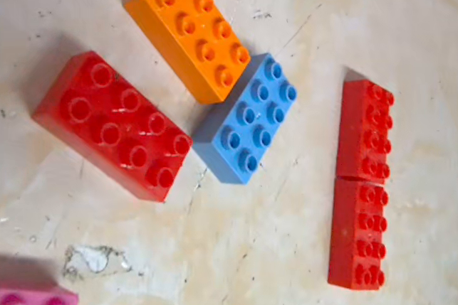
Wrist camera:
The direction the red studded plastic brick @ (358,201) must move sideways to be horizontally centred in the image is left.
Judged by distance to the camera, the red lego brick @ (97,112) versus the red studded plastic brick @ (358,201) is closer.
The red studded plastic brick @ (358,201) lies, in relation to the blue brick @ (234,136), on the right side of it in the image.
